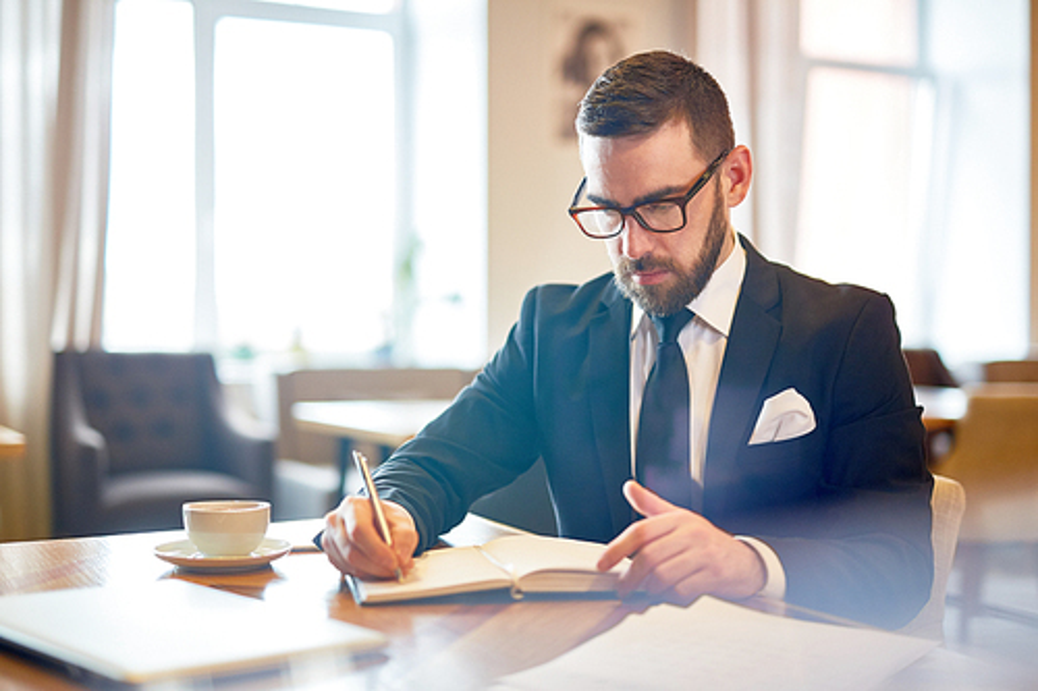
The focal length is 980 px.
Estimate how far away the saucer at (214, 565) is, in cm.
99.1
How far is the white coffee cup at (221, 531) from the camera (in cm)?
101.1
